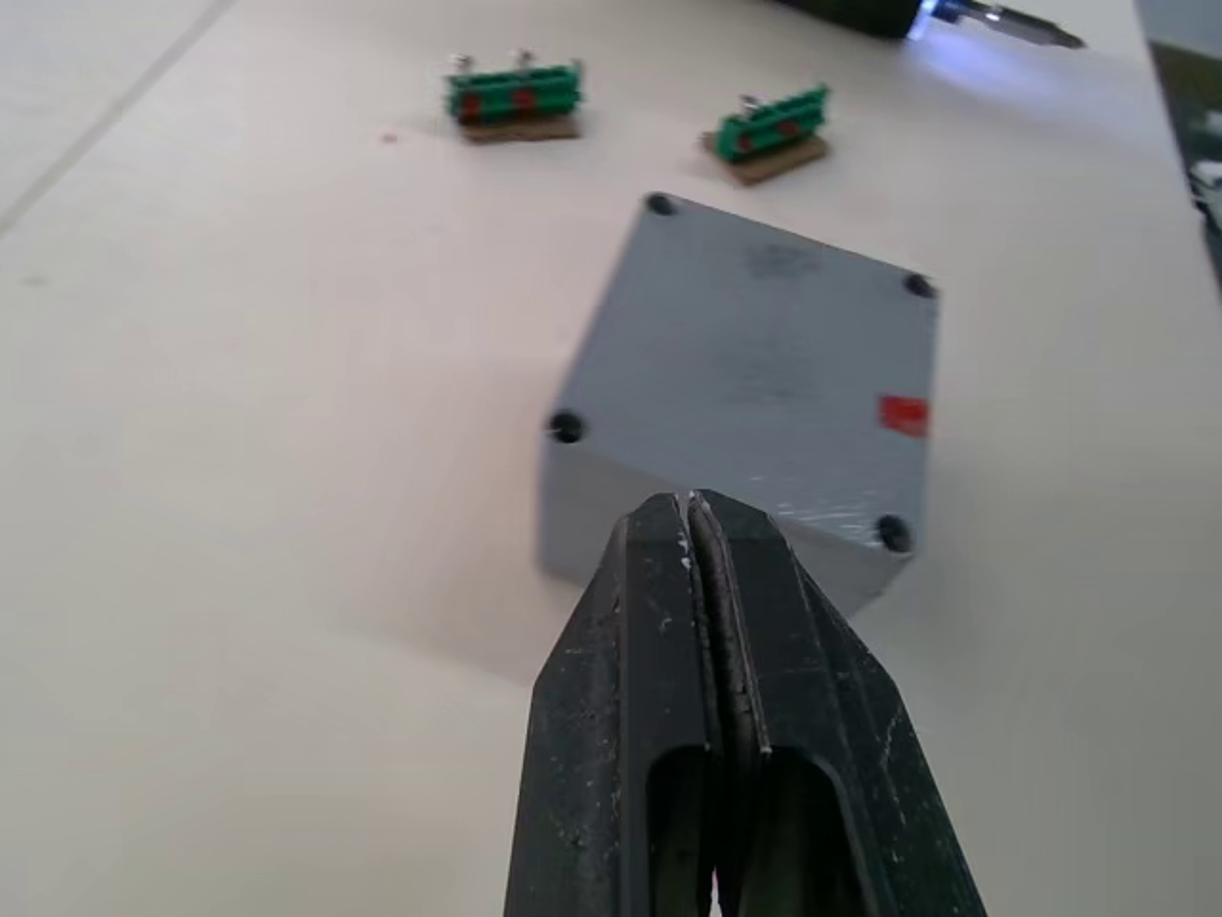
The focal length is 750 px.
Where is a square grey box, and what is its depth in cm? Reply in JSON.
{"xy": [753, 363], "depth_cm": 13.8}
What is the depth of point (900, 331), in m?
0.15
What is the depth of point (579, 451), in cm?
12.2
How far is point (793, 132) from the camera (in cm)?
24.9
